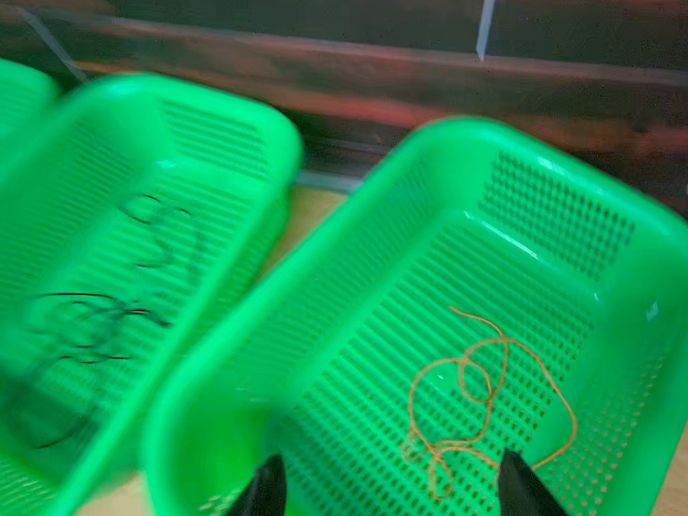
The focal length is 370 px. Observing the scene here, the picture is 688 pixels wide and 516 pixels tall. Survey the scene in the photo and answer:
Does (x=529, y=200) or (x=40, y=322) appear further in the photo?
(x=40, y=322)

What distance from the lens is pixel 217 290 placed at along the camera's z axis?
11.55 inches

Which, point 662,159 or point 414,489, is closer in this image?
point 414,489

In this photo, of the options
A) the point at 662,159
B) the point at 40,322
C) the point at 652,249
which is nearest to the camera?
the point at 652,249

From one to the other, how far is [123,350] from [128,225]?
0.144 metres

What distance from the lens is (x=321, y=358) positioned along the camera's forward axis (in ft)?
1.116

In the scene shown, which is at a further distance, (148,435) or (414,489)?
(414,489)

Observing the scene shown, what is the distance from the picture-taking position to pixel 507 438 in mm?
291

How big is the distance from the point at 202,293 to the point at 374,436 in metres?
0.173

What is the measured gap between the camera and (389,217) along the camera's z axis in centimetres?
33.9

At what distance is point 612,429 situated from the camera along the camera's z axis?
0.757 ft

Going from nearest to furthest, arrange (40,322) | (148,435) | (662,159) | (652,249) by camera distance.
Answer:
(148,435)
(652,249)
(662,159)
(40,322)

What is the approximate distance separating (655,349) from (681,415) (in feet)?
0.175

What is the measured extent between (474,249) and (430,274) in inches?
2.13

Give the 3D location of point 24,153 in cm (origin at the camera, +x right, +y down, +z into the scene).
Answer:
(-30.3, -9.4, 39.6)

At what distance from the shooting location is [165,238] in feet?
1.437

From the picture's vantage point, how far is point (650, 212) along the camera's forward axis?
267 millimetres

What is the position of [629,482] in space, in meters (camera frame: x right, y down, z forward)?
(0.161, 0.118, 0.190)

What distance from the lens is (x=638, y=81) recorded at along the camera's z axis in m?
0.267

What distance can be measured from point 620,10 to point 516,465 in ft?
0.973

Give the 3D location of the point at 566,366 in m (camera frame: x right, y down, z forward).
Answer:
(0.197, 0.090, 0.307)

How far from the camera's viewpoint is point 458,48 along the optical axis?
0.293 metres

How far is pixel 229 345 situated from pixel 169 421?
0.054 metres
